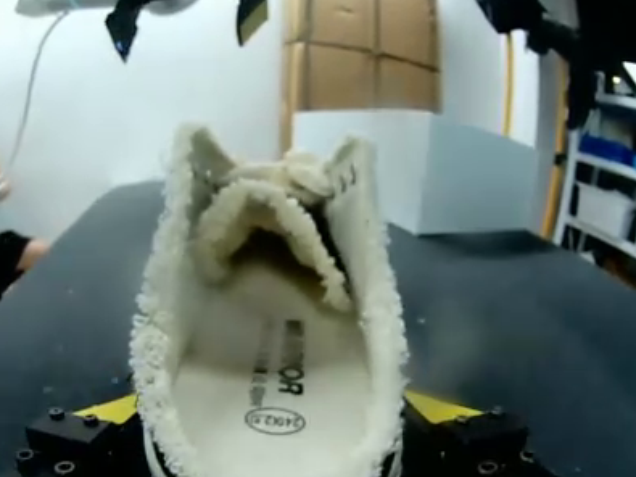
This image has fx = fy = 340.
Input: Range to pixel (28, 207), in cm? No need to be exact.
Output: Pixel (28, 207) sits about 119 centimetres away.
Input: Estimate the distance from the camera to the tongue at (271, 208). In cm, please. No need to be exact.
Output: That's 13 centimetres.
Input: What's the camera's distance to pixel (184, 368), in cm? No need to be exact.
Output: Estimated at 10 centimetres.
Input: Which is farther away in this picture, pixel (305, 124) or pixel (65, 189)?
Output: Pixel (65, 189) sits farther back.
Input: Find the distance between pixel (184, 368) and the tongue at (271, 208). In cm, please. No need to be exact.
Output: It comes to 7 centimetres.
